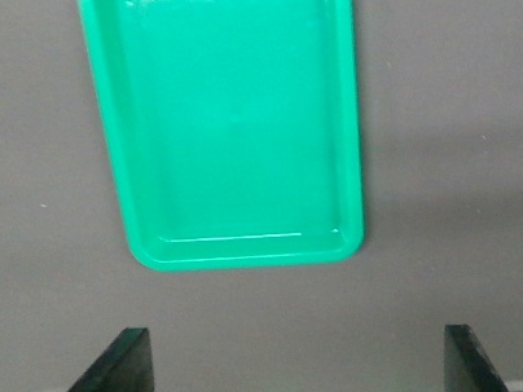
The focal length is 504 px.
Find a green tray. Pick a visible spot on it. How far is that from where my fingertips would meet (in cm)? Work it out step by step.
Where the fingertips would meet: at (300, 359), depth ≈ 16.4 cm
Green tray: at (224, 106), depth ≈ 54.2 cm
Ahead = object depth - fingertip depth = 54.2 - 16.4 = 37.8 cm
Right of the fingertips ≈ -10.5 cm
Down from the fingertips ≈ -13.0 cm
Straight-line distance = √(ahead² + right² + down²) = √(37.8² + (-10.5)² + (-13.0)²) = 41.3 cm
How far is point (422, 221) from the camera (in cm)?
58.2
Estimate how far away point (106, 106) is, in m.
0.518
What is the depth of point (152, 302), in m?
0.617
